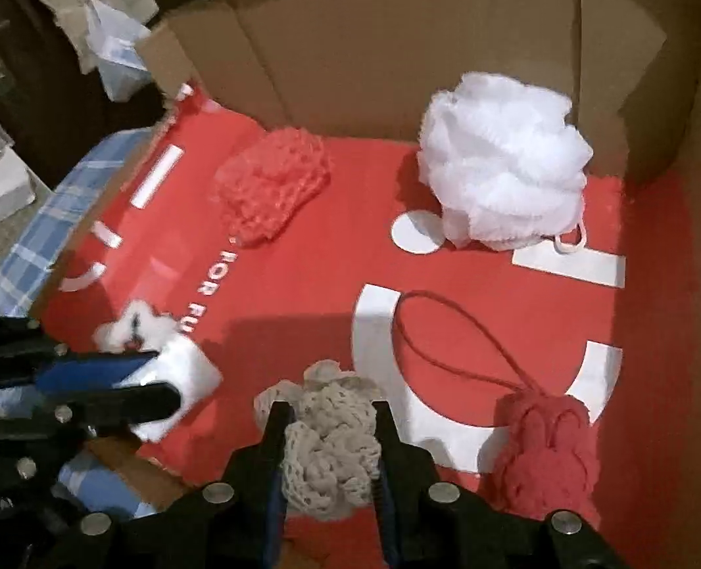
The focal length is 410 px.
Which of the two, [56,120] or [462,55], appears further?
[56,120]

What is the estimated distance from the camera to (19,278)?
0.36 meters

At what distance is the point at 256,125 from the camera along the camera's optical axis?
314mm

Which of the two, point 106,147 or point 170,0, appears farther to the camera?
point 170,0

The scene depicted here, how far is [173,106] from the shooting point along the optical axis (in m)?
0.27

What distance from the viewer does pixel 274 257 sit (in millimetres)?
249

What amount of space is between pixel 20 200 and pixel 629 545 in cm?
114.8

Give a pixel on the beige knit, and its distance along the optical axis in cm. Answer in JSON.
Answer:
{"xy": [331, 445], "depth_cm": 9.6}

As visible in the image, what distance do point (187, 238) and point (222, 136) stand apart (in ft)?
0.30

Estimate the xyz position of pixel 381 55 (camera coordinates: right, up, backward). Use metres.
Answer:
(0.020, 0.141, -0.221)

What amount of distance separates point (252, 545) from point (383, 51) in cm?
24.9

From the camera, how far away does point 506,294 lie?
0.20 m

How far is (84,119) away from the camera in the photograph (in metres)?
0.89

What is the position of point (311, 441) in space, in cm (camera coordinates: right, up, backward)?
(-1.0, -4.0, -9.7)

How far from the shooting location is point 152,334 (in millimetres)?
228

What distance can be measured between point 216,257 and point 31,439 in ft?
0.60

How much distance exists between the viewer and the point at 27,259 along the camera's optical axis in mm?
382

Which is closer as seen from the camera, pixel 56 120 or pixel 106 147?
pixel 106 147
